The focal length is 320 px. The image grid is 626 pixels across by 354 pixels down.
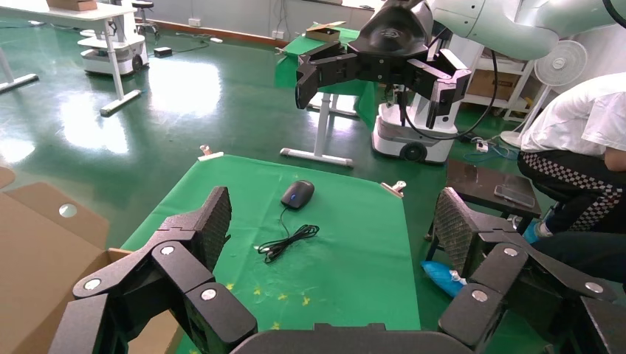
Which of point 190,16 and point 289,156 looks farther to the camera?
point 190,16

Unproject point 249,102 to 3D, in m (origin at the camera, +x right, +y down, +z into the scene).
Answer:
(-0.611, -0.746, 3.035)

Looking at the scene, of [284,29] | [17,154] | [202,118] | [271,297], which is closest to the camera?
[271,297]

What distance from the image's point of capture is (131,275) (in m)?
0.10

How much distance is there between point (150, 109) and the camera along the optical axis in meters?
2.70

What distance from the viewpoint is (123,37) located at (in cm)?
298.2

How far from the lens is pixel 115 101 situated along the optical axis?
8.889 ft

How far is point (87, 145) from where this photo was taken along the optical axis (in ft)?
7.09

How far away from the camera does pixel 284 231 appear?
0.73m

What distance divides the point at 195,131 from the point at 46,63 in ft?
7.61

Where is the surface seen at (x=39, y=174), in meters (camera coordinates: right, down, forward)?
(-1.607, -0.039, 1.864)

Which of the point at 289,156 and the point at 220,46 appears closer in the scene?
the point at 289,156

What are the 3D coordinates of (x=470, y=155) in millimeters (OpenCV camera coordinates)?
(1332, -213, 2718)

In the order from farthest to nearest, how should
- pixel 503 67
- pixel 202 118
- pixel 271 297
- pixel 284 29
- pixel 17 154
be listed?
pixel 284 29, pixel 503 67, pixel 202 118, pixel 17 154, pixel 271 297

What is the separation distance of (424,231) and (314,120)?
141.0 centimetres

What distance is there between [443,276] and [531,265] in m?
1.50

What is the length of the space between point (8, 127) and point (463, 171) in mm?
2982

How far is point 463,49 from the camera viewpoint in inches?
84.33

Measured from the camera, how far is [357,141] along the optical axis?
2.71m

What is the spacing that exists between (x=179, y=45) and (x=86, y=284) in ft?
16.73

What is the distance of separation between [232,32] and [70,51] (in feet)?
6.59

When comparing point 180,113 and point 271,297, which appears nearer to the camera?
point 271,297

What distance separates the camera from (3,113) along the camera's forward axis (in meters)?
2.40
